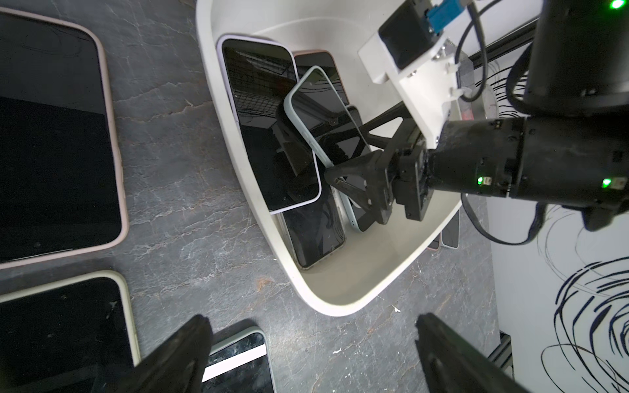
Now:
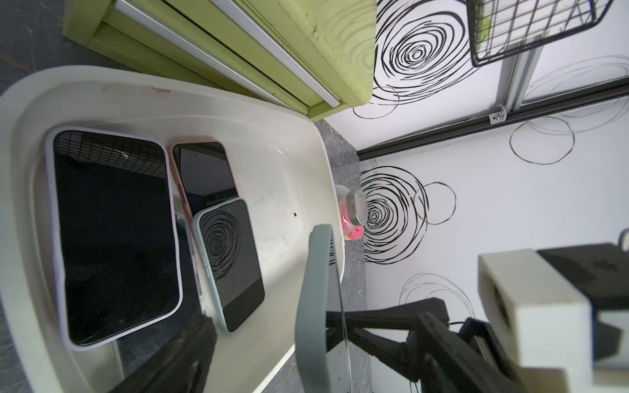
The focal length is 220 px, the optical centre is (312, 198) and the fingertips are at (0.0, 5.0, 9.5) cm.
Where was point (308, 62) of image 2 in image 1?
out of view
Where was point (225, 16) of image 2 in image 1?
out of view
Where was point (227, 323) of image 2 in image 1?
[357, 222]
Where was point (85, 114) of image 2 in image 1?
[237, 28]
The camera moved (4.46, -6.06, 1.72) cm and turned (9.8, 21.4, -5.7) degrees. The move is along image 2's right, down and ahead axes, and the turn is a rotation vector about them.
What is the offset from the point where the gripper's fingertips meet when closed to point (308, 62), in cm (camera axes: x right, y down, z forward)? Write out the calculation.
Same point in image 1: out of view, so can't triangulate
Estimated depth ≈ 23.4 cm
Right of the camera ≈ -0.5 cm
Down from the camera ≈ -13.6 cm
From the fingertips = (right, down, depth) − fingertips = (-0.5, -13.6, 23.4) − (0.0, 5.0, 9.5) = (-0.5, -18.6, 13.9) cm
Is that point where the fingertips would close? no
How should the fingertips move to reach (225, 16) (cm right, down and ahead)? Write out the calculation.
Same point in image 1: out of view, so can't triangulate
Estimated depth ≈ 19.3 cm
Right of the camera ≈ -7.6 cm
Down from the camera ≈ -15.0 cm
From the fingertips = (right, down, depth) − fingertips = (-7.6, -15.0, 19.3) − (0.0, 5.0, 9.5) = (-7.6, -20.0, 9.8) cm
Is that point where the fingertips would close? no
